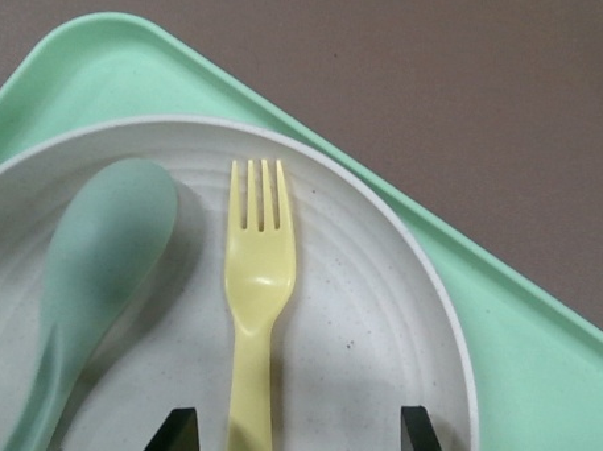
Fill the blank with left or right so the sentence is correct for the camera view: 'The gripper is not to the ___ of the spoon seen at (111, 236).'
Left.

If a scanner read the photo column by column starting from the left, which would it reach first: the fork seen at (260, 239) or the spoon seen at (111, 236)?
The spoon.

